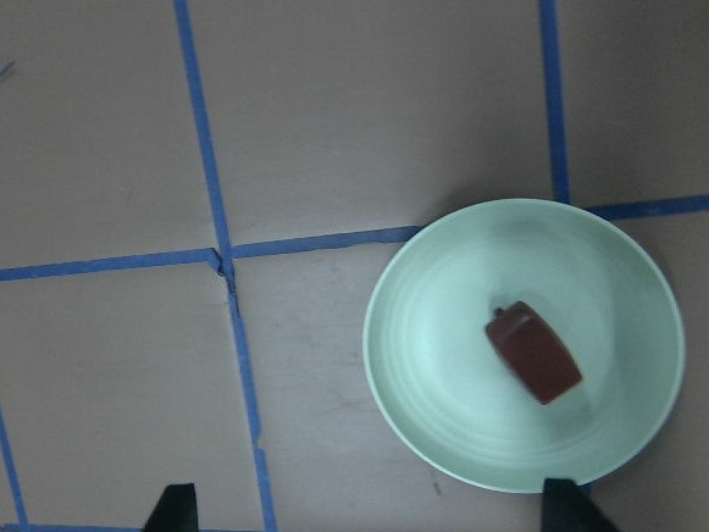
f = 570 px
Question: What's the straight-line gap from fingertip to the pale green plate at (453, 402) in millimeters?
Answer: The fingertips are 260 mm from the pale green plate at (453, 402).

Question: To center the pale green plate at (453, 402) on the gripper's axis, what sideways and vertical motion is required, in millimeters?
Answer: The in-plane displacement from the gripper axis to the pale green plate at (453, 402) amounts to 80 mm to the right and 47 mm down.

